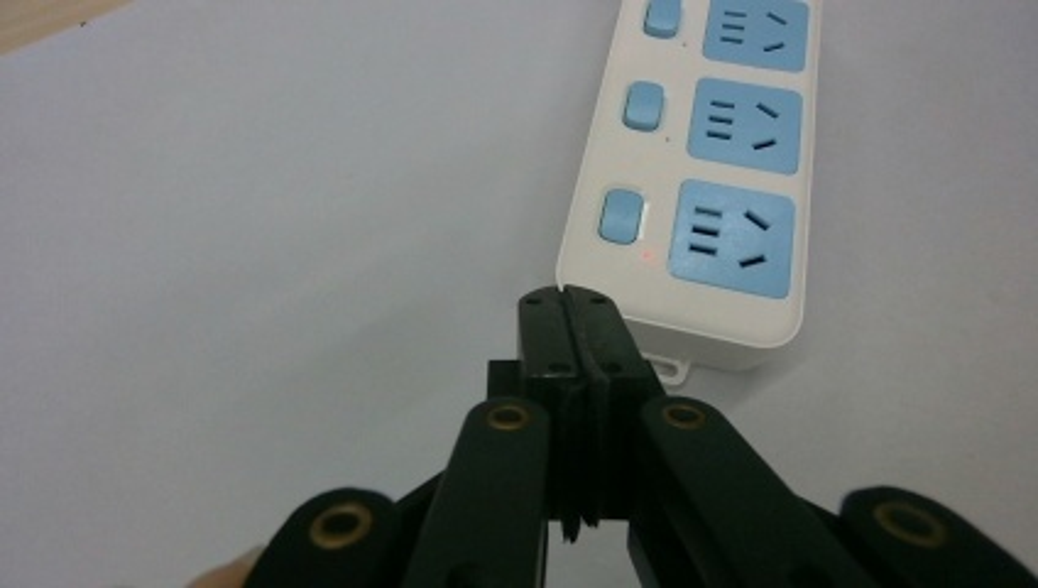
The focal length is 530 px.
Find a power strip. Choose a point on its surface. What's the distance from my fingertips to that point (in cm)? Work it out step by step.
Where the fingertips would meet: pixel (567, 324), depth ~ 11.2 cm
Power strip: pixel (686, 226), depth ~ 15.8 cm
Forward = object depth - fingertip depth = 15.8 - 11.2 = 4.6 cm
Right of the fingertips ~ 4.0 cm
Down from the fingertips ~ -2.6 cm
Distance = sqrt(forward**2 + right**2 + down**2) = sqrt(4.6**2 + 4.0**2 + (-2.6)**2) = 6.6 cm
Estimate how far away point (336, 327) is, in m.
0.184
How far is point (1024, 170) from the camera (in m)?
0.196
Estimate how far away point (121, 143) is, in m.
0.220
